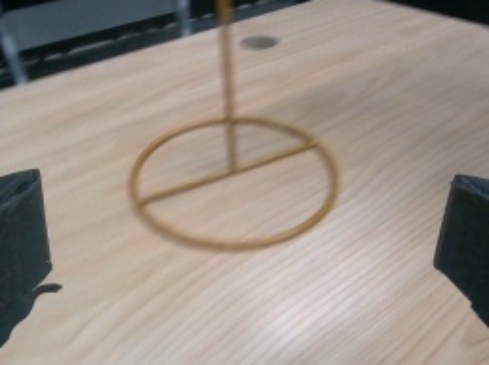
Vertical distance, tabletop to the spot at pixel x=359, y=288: 0.0 cm
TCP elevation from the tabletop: 12.3 cm
